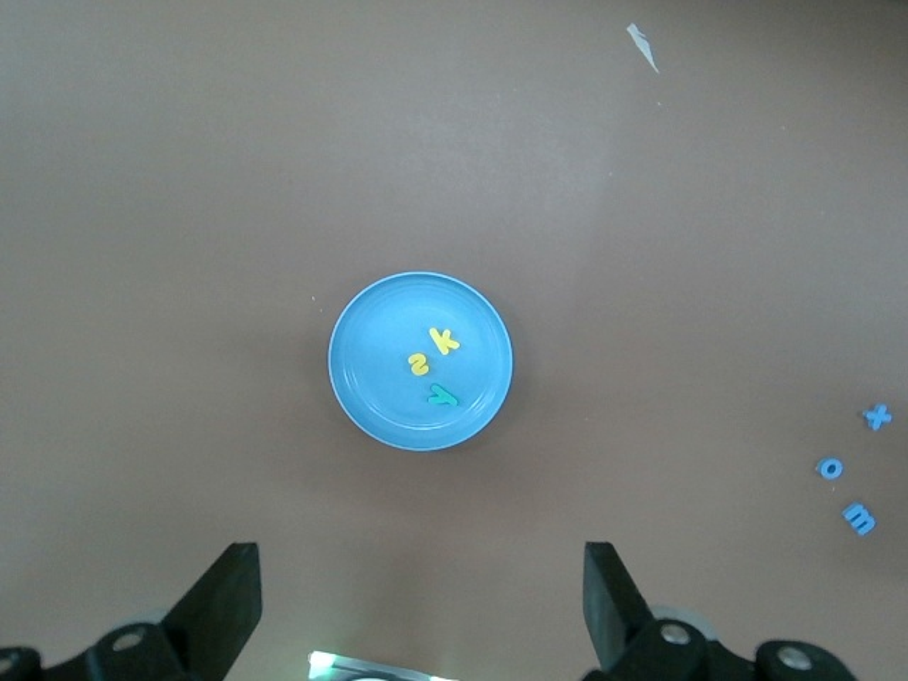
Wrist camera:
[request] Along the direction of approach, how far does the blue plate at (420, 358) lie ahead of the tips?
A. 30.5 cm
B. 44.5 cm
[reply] B
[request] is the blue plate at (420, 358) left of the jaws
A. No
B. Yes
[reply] B
